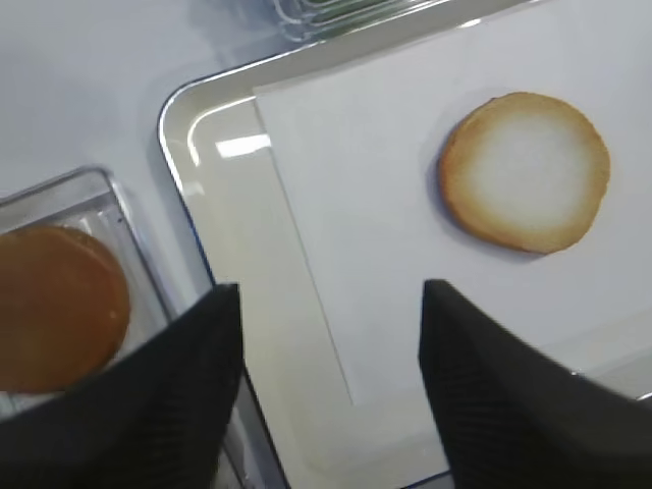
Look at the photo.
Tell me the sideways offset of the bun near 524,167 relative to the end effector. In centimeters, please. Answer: right by 11.6
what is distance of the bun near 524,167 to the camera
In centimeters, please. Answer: 29.3
